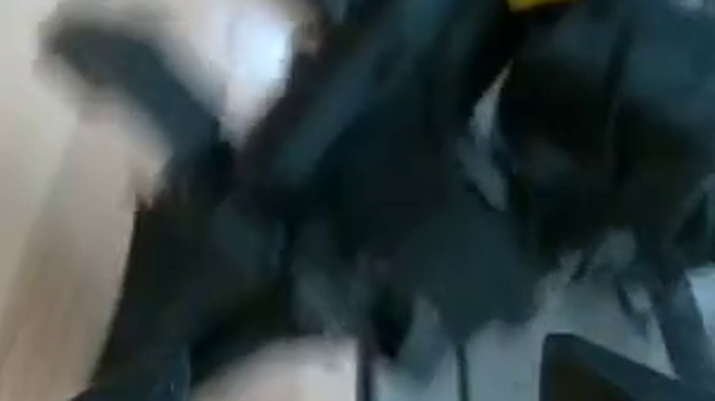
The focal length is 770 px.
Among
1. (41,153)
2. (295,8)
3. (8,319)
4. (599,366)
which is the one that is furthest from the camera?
(295,8)

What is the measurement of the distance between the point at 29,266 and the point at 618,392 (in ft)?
0.677

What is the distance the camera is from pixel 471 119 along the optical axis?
23.5cm

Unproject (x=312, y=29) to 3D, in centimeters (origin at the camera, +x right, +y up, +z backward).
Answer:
(-3.0, 11.1, -50.6)

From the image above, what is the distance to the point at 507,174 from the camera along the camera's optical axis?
238mm

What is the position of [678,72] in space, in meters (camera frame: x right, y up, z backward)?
(0.087, 0.035, -0.219)

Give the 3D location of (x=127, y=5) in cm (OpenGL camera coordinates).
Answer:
(-10.5, 8.8, -34.4)

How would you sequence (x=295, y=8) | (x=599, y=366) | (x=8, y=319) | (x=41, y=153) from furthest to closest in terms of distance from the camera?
1. (x=295, y=8)
2. (x=41, y=153)
3. (x=8, y=319)
4. (x=599, y=366)

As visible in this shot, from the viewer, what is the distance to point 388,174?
22.6 centimetres

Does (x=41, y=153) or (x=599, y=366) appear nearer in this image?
(x=599, y=366)

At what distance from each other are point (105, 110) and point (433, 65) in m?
0.145

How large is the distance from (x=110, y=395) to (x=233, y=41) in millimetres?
350

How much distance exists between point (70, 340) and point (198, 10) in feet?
0.691

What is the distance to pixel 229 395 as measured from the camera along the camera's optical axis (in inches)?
11.74

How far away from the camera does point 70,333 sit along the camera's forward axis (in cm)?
24.4

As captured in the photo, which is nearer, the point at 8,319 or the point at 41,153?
the point at 8,319

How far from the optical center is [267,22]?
0.456 m

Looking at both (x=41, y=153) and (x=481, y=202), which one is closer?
(x=481, y=202)

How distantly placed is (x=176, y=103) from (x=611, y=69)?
0.124 metres

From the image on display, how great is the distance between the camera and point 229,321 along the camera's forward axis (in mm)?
232

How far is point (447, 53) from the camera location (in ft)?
0.745

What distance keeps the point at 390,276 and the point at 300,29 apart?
0.302 metres

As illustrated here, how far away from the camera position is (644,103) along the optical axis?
0.218 metres
